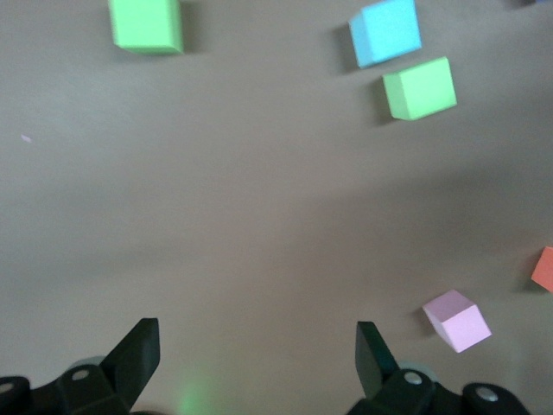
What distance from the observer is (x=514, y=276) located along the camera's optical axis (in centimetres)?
56.8

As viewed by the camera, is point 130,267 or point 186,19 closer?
point 186,19

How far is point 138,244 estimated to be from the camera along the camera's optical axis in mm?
505

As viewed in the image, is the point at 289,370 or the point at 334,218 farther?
the point at 289,370

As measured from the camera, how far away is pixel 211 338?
1.845 feet

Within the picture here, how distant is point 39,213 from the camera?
0.481m

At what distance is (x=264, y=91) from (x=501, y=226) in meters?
0.433

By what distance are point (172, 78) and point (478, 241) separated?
0.529 m

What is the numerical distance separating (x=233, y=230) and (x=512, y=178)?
17.29 inches

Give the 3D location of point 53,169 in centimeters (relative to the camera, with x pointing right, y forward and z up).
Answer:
(-31.6, 46.5, 5.9)

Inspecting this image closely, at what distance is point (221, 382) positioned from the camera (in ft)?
1.936

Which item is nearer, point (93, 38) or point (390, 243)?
point (93, 38)

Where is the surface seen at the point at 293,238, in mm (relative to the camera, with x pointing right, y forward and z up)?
(22, 520, -42)

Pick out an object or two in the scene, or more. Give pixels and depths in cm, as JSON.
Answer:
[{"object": "pink block", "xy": [456, 320], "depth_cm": 50.9}]

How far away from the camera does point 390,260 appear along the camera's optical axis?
1.780 ft

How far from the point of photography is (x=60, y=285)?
0.516m

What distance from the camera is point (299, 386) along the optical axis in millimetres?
603

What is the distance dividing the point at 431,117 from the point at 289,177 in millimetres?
223
